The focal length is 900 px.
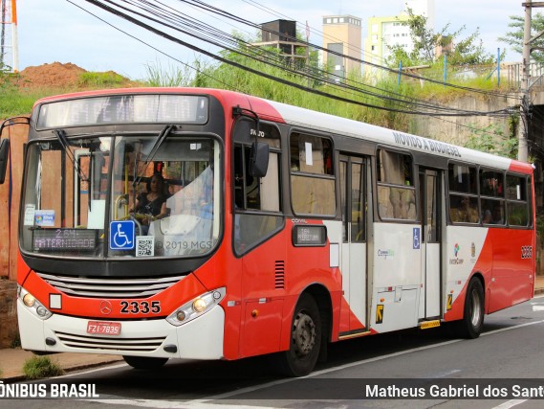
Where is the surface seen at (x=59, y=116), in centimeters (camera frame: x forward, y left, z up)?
(992, 235, 97)

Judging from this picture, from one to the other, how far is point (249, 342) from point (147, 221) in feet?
5.50

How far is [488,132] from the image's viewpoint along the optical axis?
35774 millimetres

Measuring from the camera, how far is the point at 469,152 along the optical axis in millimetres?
16111

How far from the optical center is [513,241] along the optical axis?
58.3ft

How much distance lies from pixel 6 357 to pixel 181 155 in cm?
470

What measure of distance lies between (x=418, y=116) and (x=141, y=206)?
97.2ft

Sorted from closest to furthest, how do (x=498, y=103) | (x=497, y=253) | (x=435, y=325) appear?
(x=435, y=325) → (x=497, y=253) → (x=498, y=103)

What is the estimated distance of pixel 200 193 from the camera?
30.2 feet

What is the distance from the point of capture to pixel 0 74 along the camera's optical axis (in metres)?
24.8

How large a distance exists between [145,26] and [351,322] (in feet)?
19.3

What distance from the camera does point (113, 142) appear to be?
31.0ft

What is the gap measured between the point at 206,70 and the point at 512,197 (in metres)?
16.1

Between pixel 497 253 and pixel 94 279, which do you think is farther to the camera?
pixel 497 253

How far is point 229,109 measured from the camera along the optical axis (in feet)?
31.1

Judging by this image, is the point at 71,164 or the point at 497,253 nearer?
the point at 71,164

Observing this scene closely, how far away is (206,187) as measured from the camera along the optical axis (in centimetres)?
922

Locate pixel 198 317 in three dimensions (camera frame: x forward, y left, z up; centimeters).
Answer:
(893, 73, -112)

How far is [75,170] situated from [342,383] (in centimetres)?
384

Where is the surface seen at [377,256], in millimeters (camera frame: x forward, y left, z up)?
(12419, -1451, -713)

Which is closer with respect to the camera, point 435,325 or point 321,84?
point 435,325

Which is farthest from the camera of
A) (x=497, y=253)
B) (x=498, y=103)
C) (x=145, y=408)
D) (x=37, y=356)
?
(x=498, y=103)

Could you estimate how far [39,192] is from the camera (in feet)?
32.4
